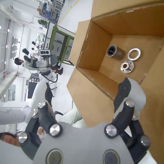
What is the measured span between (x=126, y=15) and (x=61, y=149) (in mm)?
309

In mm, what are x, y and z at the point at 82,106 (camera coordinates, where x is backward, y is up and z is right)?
(-280, -91, -2)

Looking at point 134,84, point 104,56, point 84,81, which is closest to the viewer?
point 134,84

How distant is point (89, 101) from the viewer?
0.258 metres

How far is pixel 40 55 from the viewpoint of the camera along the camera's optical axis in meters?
0.427

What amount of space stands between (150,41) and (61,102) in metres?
2.850

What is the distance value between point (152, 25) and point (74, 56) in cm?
35.2

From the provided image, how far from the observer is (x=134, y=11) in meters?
0.157

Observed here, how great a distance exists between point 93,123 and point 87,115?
0.032 meters

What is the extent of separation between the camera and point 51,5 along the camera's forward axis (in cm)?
433.0

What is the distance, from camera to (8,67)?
535.3cm

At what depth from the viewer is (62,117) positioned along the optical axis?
1032 millimetres

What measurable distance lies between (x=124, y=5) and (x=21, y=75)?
7.201 m

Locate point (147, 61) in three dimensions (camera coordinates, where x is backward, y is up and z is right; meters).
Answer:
(-0.244, 0.073, 0.238)

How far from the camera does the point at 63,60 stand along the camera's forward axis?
181.9 cm

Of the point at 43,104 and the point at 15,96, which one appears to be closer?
the point at 43,104

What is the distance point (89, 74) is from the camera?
33.0 centimetres

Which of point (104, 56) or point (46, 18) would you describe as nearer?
point (104, 56)

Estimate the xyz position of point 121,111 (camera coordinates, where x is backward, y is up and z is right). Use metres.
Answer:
(-0.066, -0.027, 0.036)

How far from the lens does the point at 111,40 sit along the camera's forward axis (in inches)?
15.45

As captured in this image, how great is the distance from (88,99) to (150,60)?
0.264 m

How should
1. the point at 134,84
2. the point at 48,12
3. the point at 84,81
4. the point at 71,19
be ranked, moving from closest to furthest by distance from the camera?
the point at 134,84, the point at 84,81, the point at 71,19, the point at 48,12

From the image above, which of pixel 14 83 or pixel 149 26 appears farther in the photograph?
pixel 14 83
